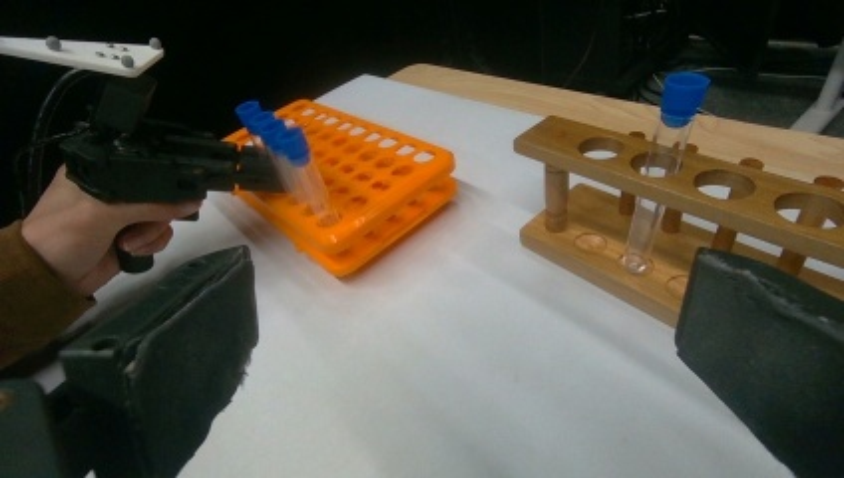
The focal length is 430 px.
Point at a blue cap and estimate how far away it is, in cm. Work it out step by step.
Pixel: (687, 84)
Edge pixels: (679, 125), (689, 72)
Apparent size = sqrt((689 - 679)^2 + (125 - 72)^2) = 54 px
Actual size ≈ 2.2 cm
Depth = focal length * actual size / apparent size = 430 * 2.2 / 54 = 17.5 cm
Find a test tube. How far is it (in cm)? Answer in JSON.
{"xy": [285, 142], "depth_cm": 24.6}
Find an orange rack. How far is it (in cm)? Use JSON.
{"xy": [385, 170], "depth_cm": 32.6}
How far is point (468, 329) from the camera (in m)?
0.262
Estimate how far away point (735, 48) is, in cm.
143.8
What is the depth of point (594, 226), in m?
0.283
